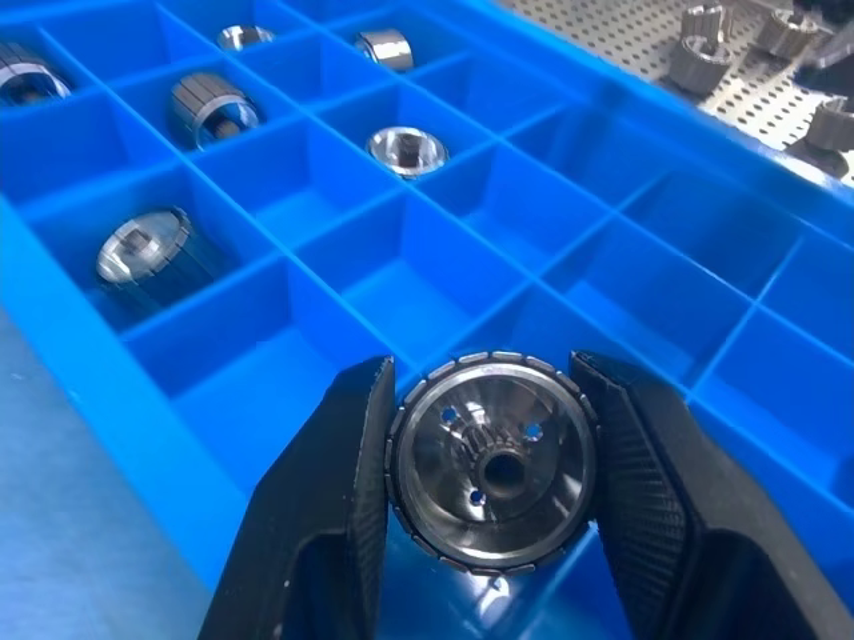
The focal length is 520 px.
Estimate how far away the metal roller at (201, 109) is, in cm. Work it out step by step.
Physical size ≈ 3.2 cm
Edges: (170, 122), (242, 93)
Size in pixels = √((242 − 170)² + (122 − 93)²) = 78 px
Distance = focal length × physical size / size in pixels = 520 × 3.2 / 78 = 21.3 cm
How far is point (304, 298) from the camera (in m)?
0.161
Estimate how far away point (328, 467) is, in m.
0.065
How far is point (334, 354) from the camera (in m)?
0.167
